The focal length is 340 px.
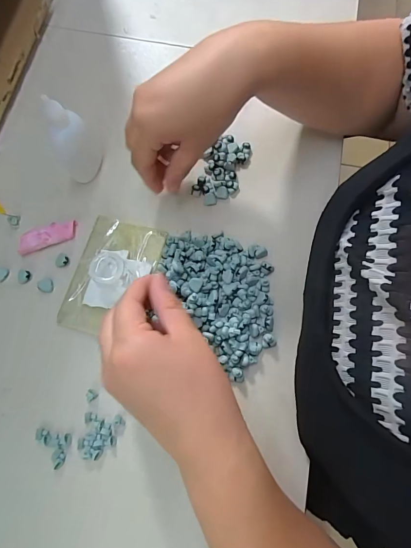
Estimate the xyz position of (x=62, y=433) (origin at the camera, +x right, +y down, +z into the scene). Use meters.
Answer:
(-0.114, 0.127, 0.273)

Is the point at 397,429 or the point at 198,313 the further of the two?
the point at 198,313

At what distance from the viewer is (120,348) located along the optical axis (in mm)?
189

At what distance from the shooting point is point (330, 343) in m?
0.22

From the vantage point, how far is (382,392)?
0.594 ft

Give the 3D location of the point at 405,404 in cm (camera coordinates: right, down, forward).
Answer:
(10.1, 6.6, 16.9)

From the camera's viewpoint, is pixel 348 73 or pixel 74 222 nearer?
pixel 348 73

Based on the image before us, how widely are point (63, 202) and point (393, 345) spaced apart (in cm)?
30.0

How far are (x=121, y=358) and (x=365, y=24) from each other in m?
0.32

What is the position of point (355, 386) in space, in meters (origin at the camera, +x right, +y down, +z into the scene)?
(0.087, 0.066, 0.196)

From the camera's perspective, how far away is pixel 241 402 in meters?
0.28

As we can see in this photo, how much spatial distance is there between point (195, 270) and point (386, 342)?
159 mm

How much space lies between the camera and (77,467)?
269mm

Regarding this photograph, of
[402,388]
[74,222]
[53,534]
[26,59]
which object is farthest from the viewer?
[26,59]

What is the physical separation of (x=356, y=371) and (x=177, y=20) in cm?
42.0

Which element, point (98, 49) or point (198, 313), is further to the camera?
point (98, 49)

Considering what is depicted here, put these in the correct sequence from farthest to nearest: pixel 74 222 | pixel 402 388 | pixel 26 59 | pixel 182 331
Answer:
pixel 26 59
pixel 74 222
pixel 182 331
pixel 402 388

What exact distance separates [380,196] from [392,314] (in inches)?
3.05

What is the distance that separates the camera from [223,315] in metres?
0.29

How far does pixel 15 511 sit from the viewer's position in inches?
10.30

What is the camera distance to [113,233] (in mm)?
316

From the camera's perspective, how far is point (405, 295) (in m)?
0.18

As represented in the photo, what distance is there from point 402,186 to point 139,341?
0.584 ft
